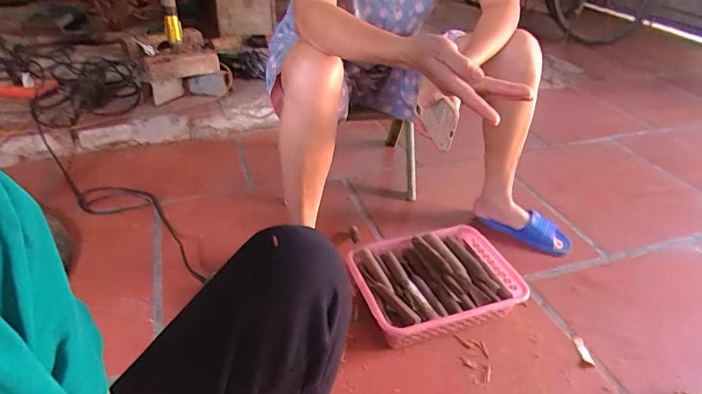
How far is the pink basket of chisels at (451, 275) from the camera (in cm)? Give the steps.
Opposite edges: (367, 307), (510, 264)
True span across the line of sight ≈ 31.2 cm
Span in pixels = √((510 - 367)² + (307 - 264)²) = 149 px
Focal length ≈ 440 px
Distance from the camera = focal length × true span / span in pixels = 440 × 31.2 / 149 = 92.1 cm
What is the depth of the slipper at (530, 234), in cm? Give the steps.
Opposite edges: (478, 217), (560, 255)
True span across the line of sight ≈ 23.1 cm
Span in pixels = √((560 - 478)² + (255 - 217)²) = 90 px
Distance from the camera = focal length × true span / span in pixels = 440 × 23.1 / 90 = 112.9 cm
